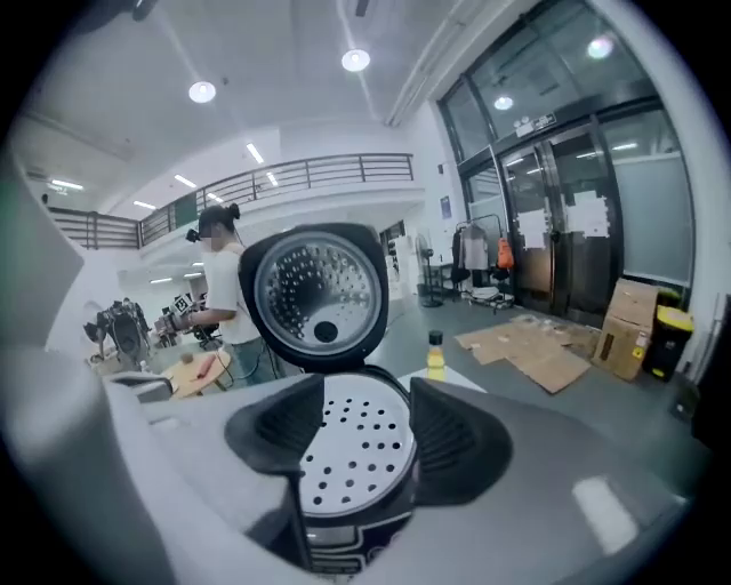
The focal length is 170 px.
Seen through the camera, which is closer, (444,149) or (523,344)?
(523,344)

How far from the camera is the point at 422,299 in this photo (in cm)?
384.2

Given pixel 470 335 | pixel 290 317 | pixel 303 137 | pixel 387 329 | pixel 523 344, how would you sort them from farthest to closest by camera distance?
1. pixel 303 137
2. pixel 387 329
3. pixel 470 335
4. pixel 523 344
5. pixel 290 317

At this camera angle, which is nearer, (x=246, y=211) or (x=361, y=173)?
(x=246, y=211)

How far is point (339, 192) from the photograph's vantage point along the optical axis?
3.37 meters

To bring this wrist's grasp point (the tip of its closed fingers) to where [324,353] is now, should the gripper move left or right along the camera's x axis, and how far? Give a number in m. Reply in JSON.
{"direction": "left", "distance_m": 0.077}

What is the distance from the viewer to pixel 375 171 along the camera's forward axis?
371.8 centimetres

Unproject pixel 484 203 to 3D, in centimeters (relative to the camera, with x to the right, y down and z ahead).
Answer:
(216.9, -166.6, 261.4)

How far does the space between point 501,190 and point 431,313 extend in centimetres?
243.6

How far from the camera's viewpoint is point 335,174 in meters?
3.53

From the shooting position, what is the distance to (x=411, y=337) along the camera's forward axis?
2299 mm

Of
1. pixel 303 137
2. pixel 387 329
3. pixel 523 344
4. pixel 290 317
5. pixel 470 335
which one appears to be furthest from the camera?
pixel 303 137

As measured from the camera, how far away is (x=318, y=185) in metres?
3.52

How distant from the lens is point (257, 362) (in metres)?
0.75

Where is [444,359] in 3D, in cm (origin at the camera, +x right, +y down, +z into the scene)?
(82.1, 69.4, 167.7)

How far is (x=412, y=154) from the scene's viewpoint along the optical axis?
365.7 cm

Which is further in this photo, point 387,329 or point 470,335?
point 387,329

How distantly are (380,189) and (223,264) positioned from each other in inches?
148.91

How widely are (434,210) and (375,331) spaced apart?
4166 millimetres

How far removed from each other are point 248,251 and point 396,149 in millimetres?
5138

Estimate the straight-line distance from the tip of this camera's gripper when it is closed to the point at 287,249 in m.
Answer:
0.24

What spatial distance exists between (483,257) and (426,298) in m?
1.54

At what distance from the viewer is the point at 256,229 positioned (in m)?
3.58

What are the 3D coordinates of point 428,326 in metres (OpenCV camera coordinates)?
(0.940, 0.493, 2.531)

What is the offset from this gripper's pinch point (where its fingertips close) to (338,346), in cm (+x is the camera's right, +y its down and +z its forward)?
(-5.0, 5.2, 22.6)

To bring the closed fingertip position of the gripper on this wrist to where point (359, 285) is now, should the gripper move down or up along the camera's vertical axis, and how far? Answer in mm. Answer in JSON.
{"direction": "up", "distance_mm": 69}

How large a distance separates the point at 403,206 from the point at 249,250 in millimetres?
4802
